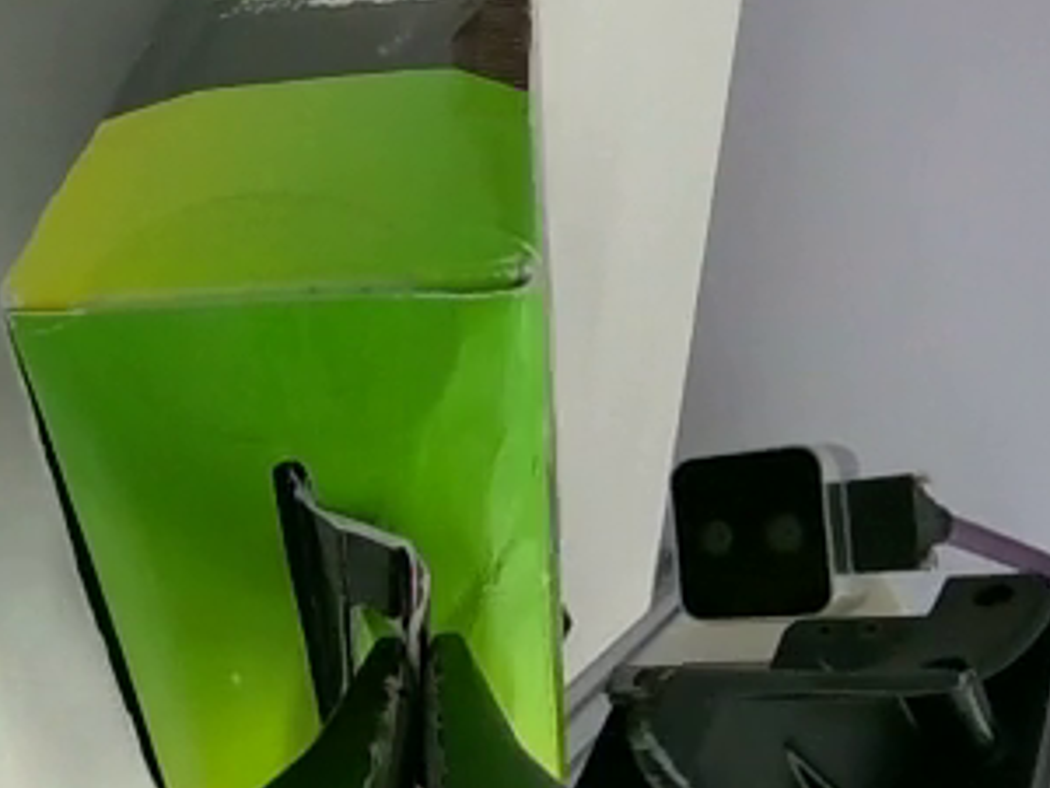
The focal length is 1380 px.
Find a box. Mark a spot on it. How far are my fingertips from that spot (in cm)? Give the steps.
Where the fingertips would meet: pixel (406, 660), depth ≈ 14.9 cm
Box: pixel (281, 264), depth ≈ 13.5 cm
Ahead = object depth - fingertip depth = 13.5 - 14.9 = -1.4 cm
Right of the fingertips ≈ -1.2 cm
Down from the fingertips ≈ -4.1 cm
Total distance = √(ahead² + right² + down²) = √((-1.4)² + (-1.2)² + (-4.1)²) = 4.5 cm
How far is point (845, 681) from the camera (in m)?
0.222
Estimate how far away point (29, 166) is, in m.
0.241
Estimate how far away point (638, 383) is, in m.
0.553
